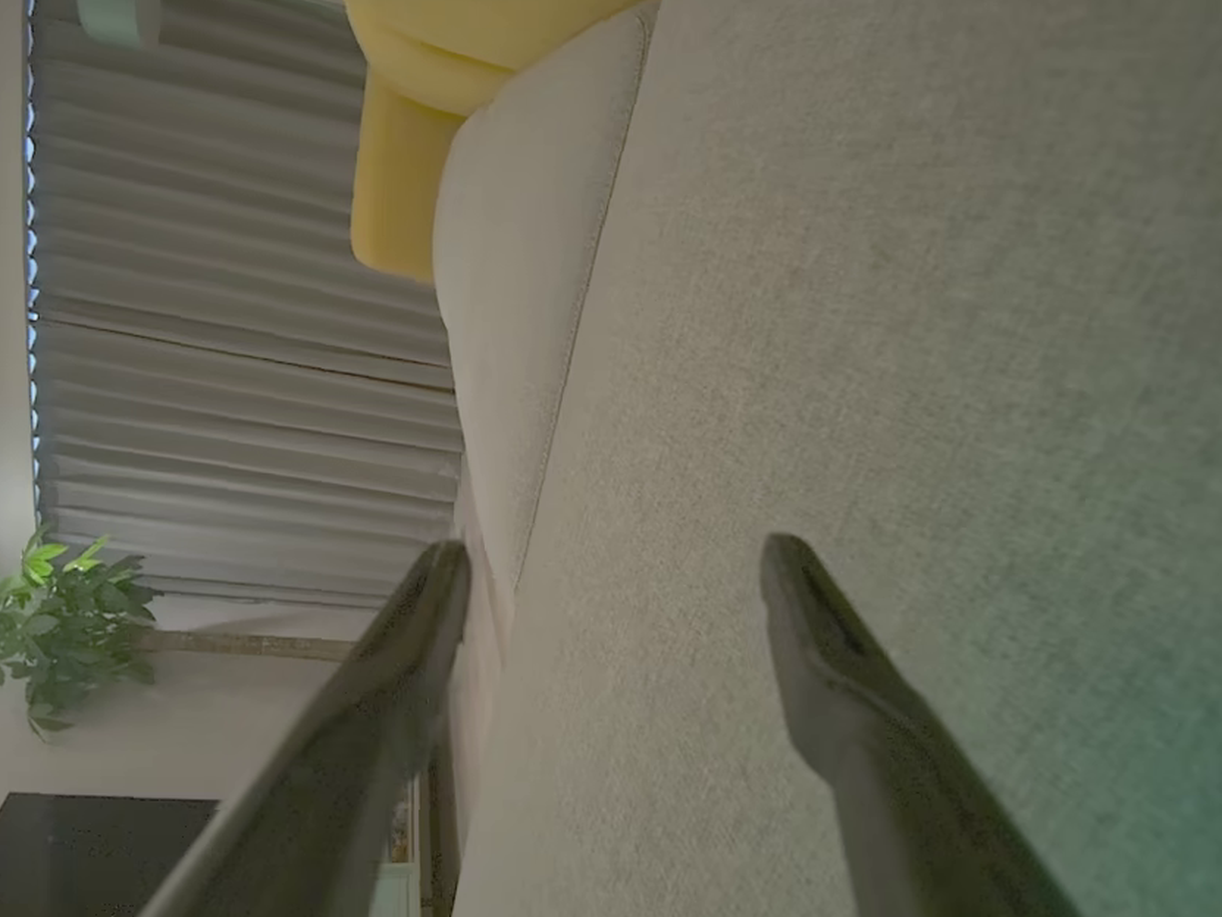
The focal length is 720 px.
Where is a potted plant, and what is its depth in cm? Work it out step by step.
Location: (62, 623)
Opposite edges: (24, 549), (97, 688)
Size in the image = sqrt((97 - 24)**2 + (688 - 549)**2) = 157 px
True size ~ 67.4 cm
Distance = focal length * true size / size in the image = 720 * 67.4 / 157 = 309.1 cm
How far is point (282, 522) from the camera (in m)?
3.894
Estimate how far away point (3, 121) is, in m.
2.887
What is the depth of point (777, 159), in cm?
19.7
